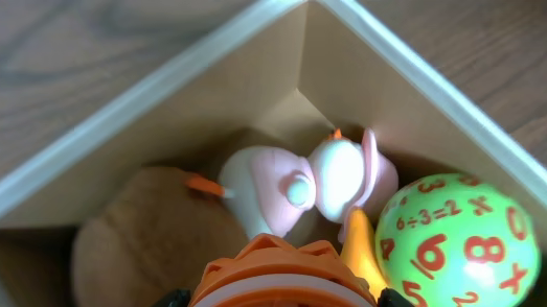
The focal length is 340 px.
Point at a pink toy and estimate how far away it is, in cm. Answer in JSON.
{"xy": [276, 183], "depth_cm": 17.3}
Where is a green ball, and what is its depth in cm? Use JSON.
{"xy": [457, 251], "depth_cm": 12.6}
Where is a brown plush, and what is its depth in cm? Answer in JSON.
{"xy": [164, 229], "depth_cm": 14.4}
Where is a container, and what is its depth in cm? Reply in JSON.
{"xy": [303, 68], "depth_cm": 21.6}
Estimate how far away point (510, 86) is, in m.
0.252
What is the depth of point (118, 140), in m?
0.149
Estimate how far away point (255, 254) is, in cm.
8.2
